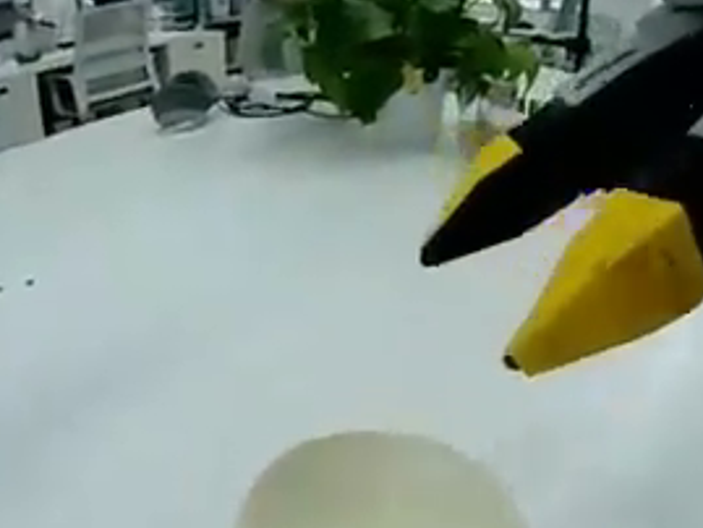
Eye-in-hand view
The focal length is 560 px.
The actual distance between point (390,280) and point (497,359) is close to 13.3 cm.
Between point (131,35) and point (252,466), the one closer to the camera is point (252,466).
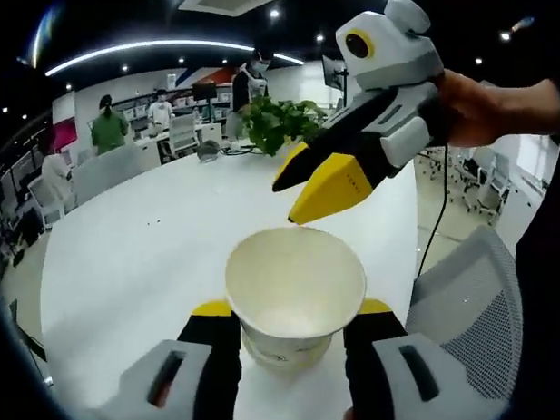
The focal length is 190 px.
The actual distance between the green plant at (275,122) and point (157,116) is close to 340.2 cm.
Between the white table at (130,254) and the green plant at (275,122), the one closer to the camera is the white table.
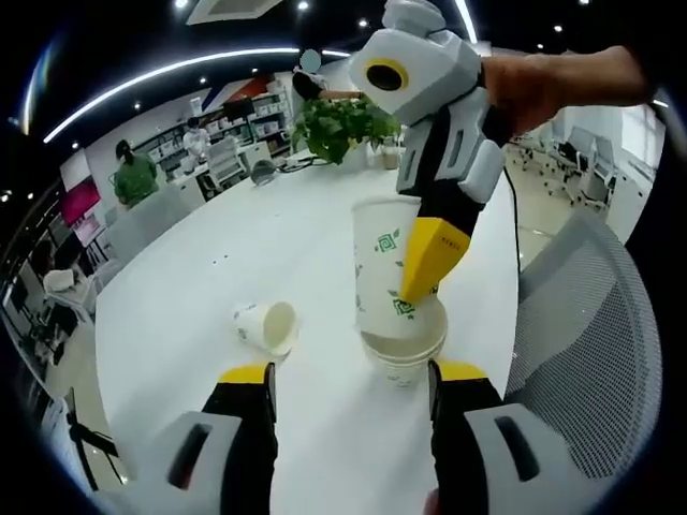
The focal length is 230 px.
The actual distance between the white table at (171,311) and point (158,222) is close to 65.8 cm.
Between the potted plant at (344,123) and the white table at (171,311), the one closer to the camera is the white table.
